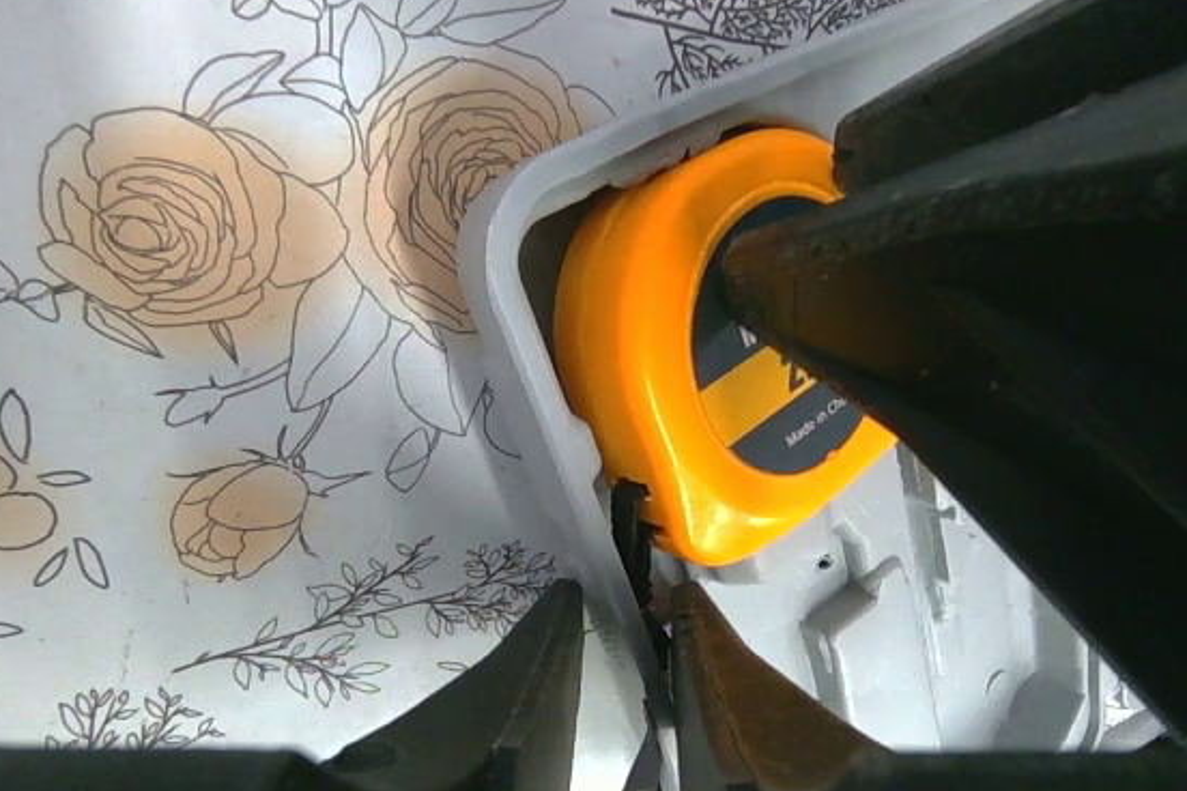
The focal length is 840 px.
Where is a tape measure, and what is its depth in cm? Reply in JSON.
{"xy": [740, 446], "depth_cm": 12.2}
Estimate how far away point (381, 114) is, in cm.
11.2
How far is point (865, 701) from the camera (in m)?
0.177
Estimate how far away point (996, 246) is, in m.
0.070
